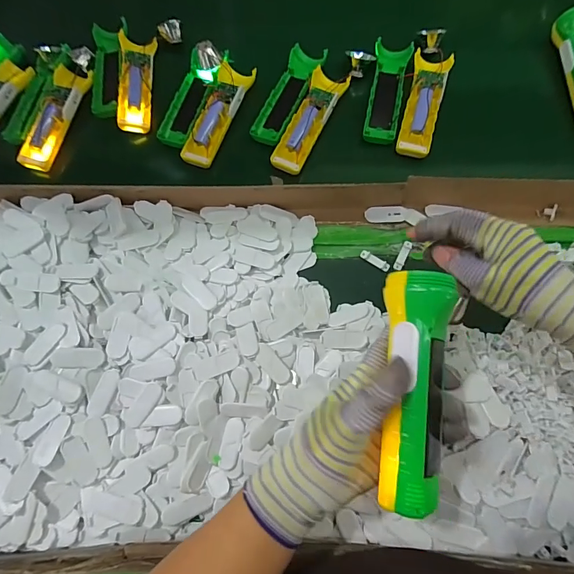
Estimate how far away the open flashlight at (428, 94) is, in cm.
51.9
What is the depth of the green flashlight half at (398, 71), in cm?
53.1
